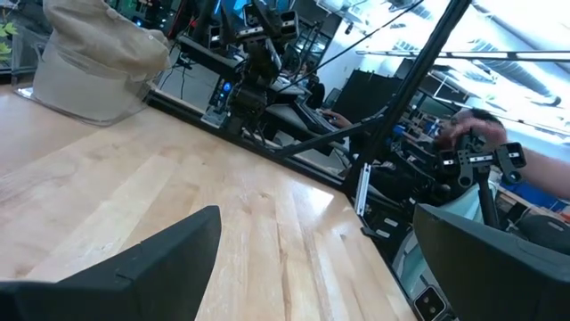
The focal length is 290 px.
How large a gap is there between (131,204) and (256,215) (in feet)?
0.633

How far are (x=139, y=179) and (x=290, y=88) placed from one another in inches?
41.53

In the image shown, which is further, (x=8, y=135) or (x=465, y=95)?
(x=465, y=95)

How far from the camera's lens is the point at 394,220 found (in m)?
0.873

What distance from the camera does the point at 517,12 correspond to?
11.705 feet

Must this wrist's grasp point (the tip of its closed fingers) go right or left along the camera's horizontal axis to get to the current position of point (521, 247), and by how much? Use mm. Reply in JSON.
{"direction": "right", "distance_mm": 46}

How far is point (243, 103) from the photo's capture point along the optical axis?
2.370 feet

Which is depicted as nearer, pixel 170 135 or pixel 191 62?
pixel 170 135

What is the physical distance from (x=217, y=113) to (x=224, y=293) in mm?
605

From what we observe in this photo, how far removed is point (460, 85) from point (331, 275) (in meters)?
5.272

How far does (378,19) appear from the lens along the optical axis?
4720 mm

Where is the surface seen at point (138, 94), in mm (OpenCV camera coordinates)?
(-300, -140, 577)

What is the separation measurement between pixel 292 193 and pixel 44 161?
43.3 centimetres

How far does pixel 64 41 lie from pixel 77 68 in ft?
0.148

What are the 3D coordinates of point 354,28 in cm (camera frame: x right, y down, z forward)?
(112.0, -225.5, 481.6)

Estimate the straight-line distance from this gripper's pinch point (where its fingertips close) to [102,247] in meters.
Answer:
0.268

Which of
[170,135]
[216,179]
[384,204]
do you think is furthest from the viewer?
[384,204]

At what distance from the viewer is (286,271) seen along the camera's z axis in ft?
1.278

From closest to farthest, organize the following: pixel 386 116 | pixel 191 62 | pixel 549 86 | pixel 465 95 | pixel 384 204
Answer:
pixel 386 116
pixel 384 204
pixel 191 62
pixel 549 86
pixel 465 95

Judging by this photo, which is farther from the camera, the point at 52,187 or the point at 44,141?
the point at 44,141

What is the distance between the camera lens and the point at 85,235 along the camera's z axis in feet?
0.936

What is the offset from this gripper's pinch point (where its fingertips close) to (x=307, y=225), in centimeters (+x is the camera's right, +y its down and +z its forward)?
(2.8, 9.6, 43.1)

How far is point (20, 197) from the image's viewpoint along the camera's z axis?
287mm

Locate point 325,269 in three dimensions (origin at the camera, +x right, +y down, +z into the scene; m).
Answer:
(0.058, 0.161, 0.438)

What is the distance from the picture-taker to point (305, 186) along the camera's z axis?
72.0cm

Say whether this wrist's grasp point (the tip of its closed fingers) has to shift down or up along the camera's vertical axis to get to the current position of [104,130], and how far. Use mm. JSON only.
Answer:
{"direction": "up", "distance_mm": 75}

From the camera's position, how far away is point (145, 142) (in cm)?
52.1
